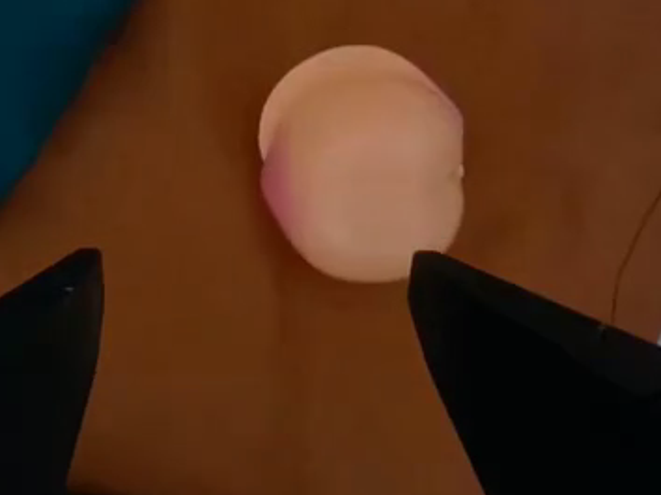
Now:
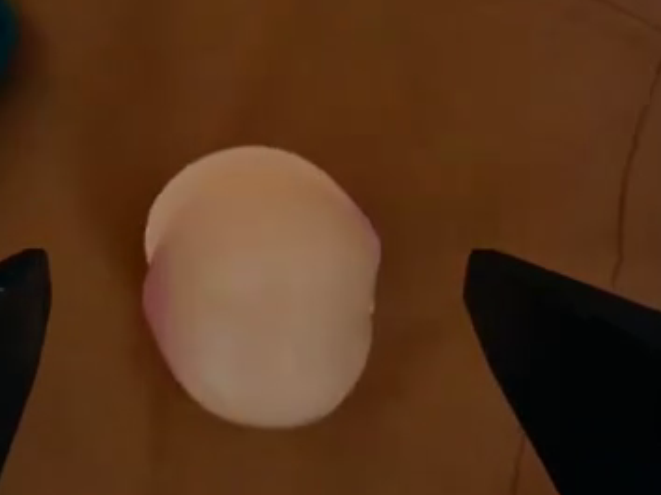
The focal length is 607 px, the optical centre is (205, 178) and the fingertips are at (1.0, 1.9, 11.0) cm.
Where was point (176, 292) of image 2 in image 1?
[289, 177]
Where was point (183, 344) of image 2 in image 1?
[298, 221]
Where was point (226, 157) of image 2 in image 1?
[324, 58]
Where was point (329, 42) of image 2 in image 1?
out of view
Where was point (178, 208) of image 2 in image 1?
[286, 106]
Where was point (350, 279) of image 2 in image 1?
[437, 148]
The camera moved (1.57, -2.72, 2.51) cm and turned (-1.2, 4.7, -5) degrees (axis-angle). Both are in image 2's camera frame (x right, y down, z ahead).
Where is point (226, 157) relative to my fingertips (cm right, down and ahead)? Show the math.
Same point in image 1: (324, 58)
Lens distortion: small
Corrected for the turn = (324, 58) rotated by (1.2, -4.7, 5) degrees = (284, 55)
Parallax in y = 55 − 157 = -102 px
Pixels from centre = 55 − 178 = -123 px
Depth = (focal length × move down − pixels from centre × move ahead) ÷ parallax = (607 × (-2.72) − (-123) × 2.51) ÷ (-102) = (-1651.04 − (-308.73)) ÷ (-102) = -1342.31 ÷ (-102) = 13.2 cm
Right of the camera = (x − centre x) × depth ÷ focal length = (226 − 205) × 13.2 ÷ 607 = 0.5 cm
Down from the camera = (y − centre y) × depth ÷ focal length = (157 − 178) × 13.2 ÷ 607 = -0.5 cm
From the fingertips = (right, down, depth) − fingertips = (0.5, -0.5, 13.2) − (1.0, 1.9, 11.0) = (-0.5, -2.4, 2.2) cm
Is that point where the fingertips would close? no
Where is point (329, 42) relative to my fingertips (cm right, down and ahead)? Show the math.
Same point in image 1: out of view, so can't triangulate
Depth by eye ≈ 14.5 cm
Right of the camera = (x − centre x) × depth ÷ focal length = (329 − 205) × 14.5 ÷ 607 = 3.0 cm
Down from the camera = (y − centre y) × depth ÷ focal length = (42 − 178) × 14.5 ÷ 607 = -3.2 cm
From the fingertips = (right, down, depth) − fingertips = (3.0, -3.2, 14.5) − (1.0, 1.9, 11.0) = (2.0, -5.1, 3.5) cm
Is that point where the fingertips would close? no
